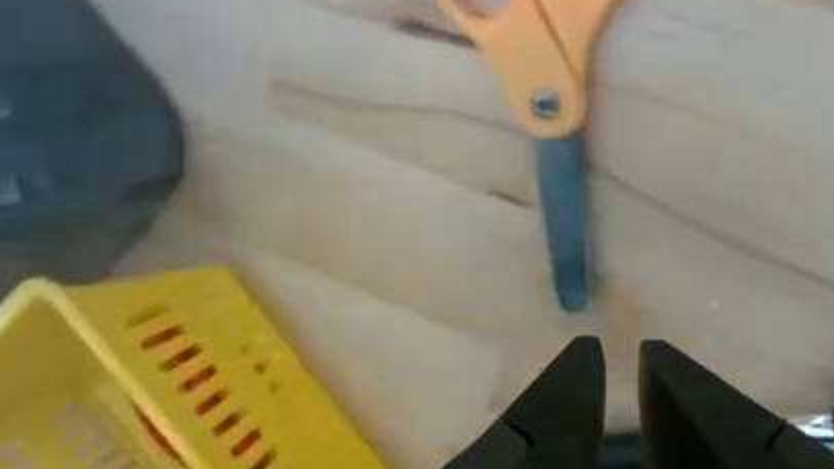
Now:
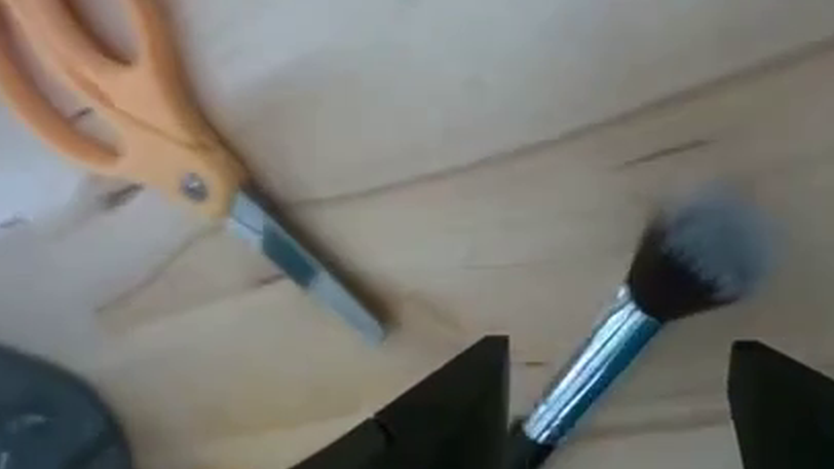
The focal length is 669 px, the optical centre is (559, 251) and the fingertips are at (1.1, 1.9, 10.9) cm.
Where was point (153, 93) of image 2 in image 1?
[589, 17]
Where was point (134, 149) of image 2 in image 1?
[509, 26]
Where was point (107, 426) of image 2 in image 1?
[174, 174]
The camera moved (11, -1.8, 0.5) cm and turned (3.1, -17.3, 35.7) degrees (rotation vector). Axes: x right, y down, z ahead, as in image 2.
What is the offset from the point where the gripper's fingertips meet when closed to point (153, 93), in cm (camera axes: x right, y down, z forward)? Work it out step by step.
Same point in image 1: (589, 17)
Lens distortion: small
With the camera's turn undone = (589, 17) rotated by (-3.1, 17.3, -35.7) degrees = (647, 15)
Parallax in x = 647 - 153 = 494 px
Pixels from centre = 647 - 559 = 88 px
Depth = (focal length · move right - pixels from centre · move ahead) / parallax = (669 · 11 - 88 · 0.5) / 494 = (7359 - 44) / 494 = 7315 / 494 = 14.8 cm
Right of the camera = (x - centre x) · depth / focal length = (153 - 559) · 14.8 / 669 = -9.0 cm
Down from the camera = (y - centre y) · depth / focal length = (93 - 251) · 14.8 / 669 = -3.5 cm
From the fingertips = (right, down, depth) - fingertips = (-9.0, -3.5, 14.8) - (1.1, 1.9, 10.9) = (-10.1, -5.4, 3.9) cm
Between the fingers? no
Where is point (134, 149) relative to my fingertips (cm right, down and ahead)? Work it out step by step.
Same point in image 1: (509, 26)
Lens distortion: small
With the camera's turn undone = (509, 26) rotated by (-3.1, 17.3, -35.7) degrees = (589, 74)
Parallax in x = 589 - 134 = 455 px
Pixels from centre = 589 - 559 = 30 px
Depth = (focal length · move right - pixels from centre · move ahead) / parallax = (669 · 11 - 30 · 0.5) / 455 = (7359 - 15) / 455 = 7344 / 455 = 16.1 cm
Right of the camera = (x - centre x) · depth / focal length = (134 - 559) · 16.1 / 669 = -10.2 cm
Down from the camera = (y - centre y) · depth / focal length = (149 - 251) · 16.1 / 669 = -2.5 cm
From the fingertips = (right, down, depth) - fingertips = (-10.2, -2.5, 16.1) - (1.1, 1.9, 10.9) = (-11.3, -4.4, 5.2) cm
Between the fingers? no
